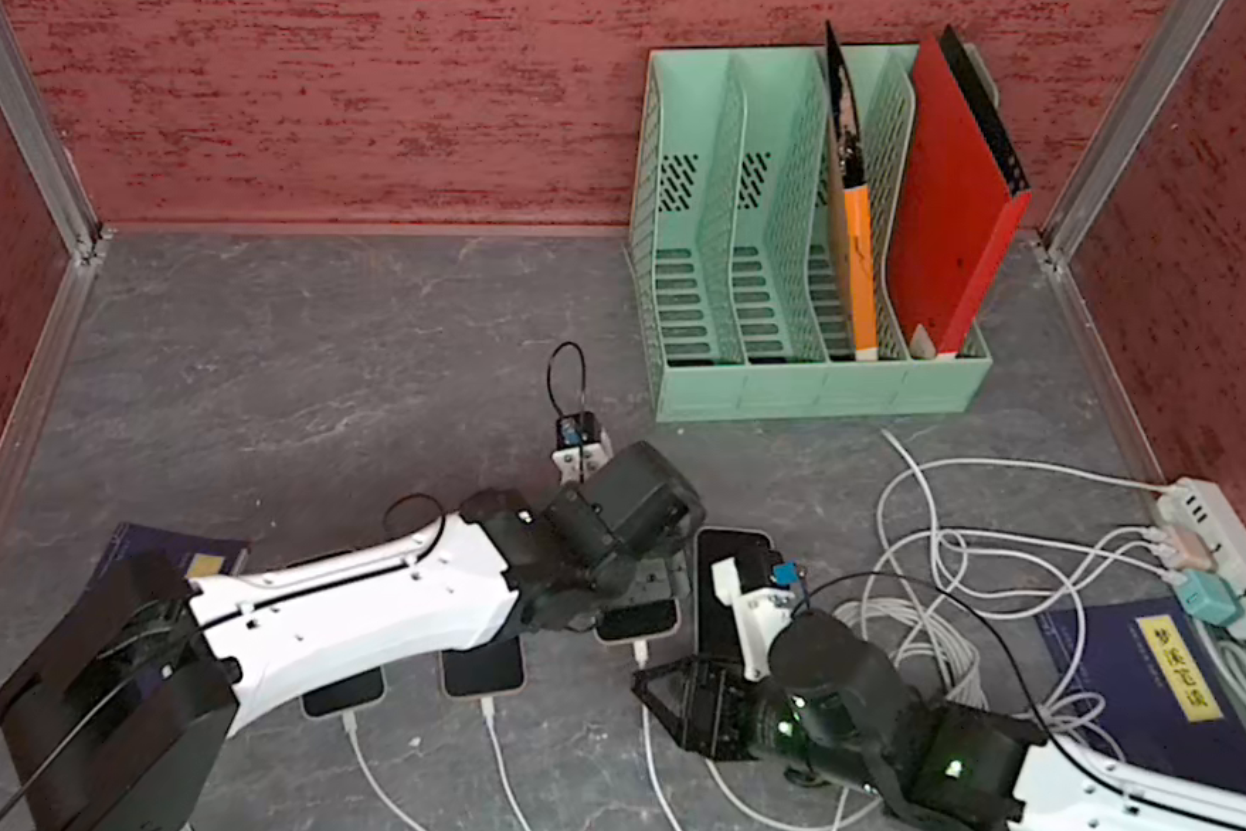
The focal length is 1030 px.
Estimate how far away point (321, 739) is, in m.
0.856
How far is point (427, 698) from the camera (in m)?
0.880
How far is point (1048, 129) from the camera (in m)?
1.155
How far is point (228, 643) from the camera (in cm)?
46.5
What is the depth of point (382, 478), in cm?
102.5
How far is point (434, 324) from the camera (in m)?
1.150
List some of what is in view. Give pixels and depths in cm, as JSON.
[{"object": "red folder", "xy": [967, 221], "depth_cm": 86.6}, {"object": "green plastic file organizer", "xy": [740, 301], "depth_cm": 115.6}, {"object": "orange black book", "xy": [854, 217], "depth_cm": 86.4}, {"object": "white charging cable", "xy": [389, 801], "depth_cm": 82.7}]
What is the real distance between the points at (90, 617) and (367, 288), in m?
0.730
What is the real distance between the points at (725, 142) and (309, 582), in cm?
72.9
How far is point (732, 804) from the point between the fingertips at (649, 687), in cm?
12.1
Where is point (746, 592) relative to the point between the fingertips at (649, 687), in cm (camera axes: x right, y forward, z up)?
6.5, -5.2, 8.8
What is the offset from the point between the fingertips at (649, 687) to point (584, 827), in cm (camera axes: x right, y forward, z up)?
-5.1, 1.1, -11.6
